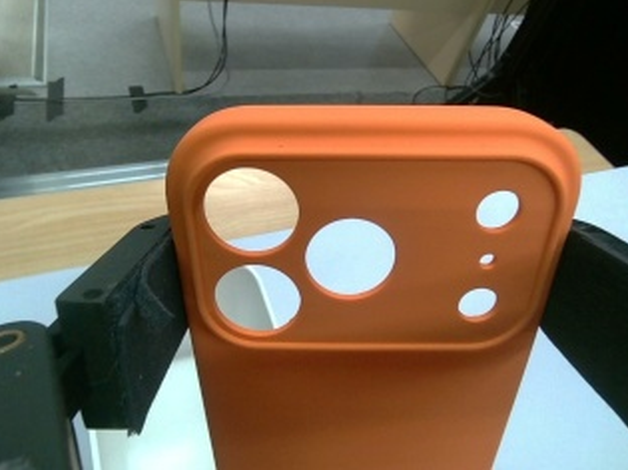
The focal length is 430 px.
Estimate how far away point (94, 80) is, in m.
1.55
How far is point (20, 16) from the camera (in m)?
1.68
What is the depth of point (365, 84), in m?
1.86
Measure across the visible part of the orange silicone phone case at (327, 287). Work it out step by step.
True size ≈ 7.2 cm
Edge pixels: (184, 287), (549, 287)
Size in pixels = 549 − 184 = 365 px
